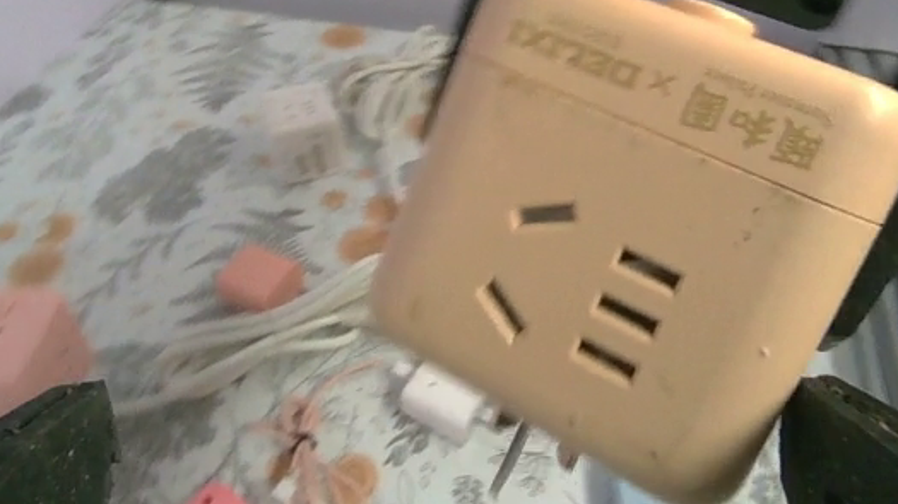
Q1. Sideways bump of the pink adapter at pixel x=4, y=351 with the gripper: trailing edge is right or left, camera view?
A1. Right.

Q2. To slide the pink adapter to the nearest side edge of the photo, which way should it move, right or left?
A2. Left.

